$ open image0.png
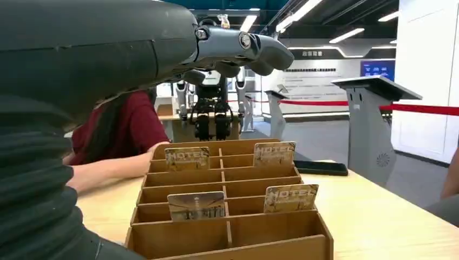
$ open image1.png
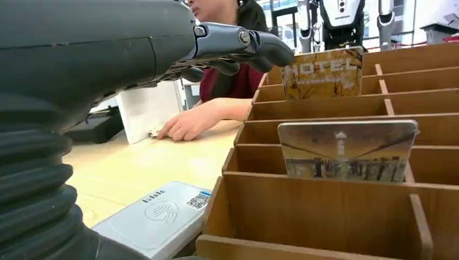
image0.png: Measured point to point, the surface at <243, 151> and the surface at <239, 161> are 0.019m apart.
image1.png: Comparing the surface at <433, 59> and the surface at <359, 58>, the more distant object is the surface at <433, 59>.
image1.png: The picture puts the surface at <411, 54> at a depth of 0.171m.
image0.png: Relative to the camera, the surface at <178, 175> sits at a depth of 0.291m.
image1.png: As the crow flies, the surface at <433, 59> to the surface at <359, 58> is 0.075m.
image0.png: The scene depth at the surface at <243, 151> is 0.329m.
